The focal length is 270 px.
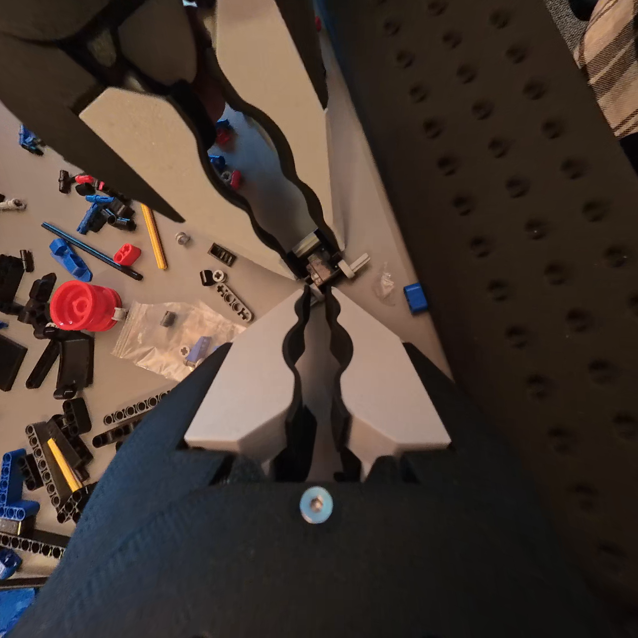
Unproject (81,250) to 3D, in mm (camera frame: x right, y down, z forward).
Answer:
(-169, -49, 191)

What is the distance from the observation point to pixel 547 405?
0.111 meters

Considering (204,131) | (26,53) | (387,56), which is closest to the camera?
(26,53)

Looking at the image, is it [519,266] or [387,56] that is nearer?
[519,266]

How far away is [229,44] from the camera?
0.271 feet

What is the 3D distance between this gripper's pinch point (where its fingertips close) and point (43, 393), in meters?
0.203

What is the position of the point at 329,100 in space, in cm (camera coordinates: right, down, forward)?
(0.7, -13.7, 16.8)

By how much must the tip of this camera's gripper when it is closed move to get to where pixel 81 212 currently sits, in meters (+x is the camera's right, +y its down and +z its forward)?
(-0.173, -0.062, 0.043)

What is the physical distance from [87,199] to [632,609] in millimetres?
351

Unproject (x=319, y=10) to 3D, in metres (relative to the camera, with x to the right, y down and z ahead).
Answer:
(0.001, -0.201, 0.174)

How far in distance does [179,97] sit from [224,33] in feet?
0.100

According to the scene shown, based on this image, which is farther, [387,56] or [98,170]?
[387,56]

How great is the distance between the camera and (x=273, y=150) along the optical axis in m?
0.170

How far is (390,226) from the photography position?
0.500 feet

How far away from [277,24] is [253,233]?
0.217 ft

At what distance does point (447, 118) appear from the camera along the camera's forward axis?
0.133 meters

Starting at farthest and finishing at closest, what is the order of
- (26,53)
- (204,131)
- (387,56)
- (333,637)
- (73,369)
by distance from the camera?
(73,369) → (387,56) → (204,131) → (26,53) → (333,637)

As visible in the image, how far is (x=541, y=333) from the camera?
0.375ft

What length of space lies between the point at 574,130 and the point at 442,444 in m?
0.155

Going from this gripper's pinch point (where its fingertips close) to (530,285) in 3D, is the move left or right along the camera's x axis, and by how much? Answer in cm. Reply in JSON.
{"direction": "right", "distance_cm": 9.3}

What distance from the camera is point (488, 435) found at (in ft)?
0.213

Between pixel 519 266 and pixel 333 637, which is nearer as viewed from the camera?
pixel 333 637

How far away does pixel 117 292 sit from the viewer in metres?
0.182

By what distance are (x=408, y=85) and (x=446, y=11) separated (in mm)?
43

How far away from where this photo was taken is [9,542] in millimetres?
166

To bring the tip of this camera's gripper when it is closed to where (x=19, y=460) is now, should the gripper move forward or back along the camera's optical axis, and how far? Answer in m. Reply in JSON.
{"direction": "forward", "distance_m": 0.020}

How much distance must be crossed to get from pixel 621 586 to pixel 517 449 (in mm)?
55
